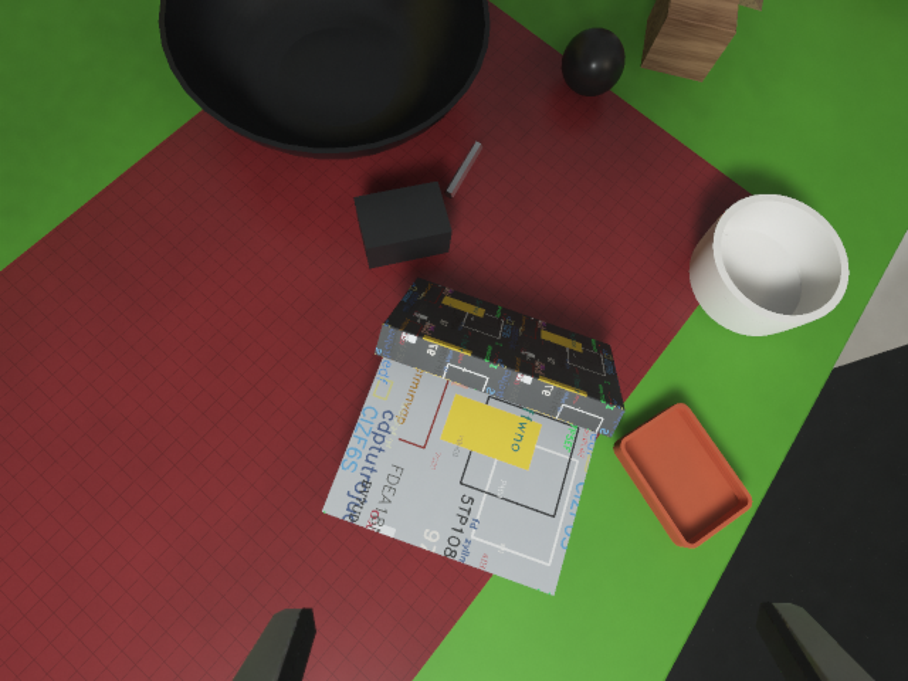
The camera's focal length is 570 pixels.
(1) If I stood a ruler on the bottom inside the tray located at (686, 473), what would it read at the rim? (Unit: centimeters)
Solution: about 1.0 centimeters
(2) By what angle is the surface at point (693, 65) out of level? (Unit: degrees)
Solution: about 90°
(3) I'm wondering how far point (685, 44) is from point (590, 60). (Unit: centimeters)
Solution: about 7.4 centimeters
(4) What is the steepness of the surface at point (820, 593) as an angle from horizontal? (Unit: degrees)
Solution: about 90°
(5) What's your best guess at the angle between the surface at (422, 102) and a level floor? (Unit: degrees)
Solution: about 38°
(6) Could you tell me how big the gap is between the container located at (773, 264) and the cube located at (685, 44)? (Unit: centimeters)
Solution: about 10.9 centimeters
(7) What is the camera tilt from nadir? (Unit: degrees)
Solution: about 17°
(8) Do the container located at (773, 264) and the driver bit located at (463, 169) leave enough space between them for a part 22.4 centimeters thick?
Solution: no
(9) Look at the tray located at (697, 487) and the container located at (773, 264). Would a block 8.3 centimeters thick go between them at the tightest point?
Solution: no
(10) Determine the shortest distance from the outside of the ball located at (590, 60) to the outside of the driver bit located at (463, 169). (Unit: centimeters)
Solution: about 7.0 centimeters
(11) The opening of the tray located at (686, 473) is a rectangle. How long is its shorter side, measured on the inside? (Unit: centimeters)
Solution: about 4.3 centimeters
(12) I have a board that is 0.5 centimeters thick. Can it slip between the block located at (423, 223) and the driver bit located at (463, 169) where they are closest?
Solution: yes
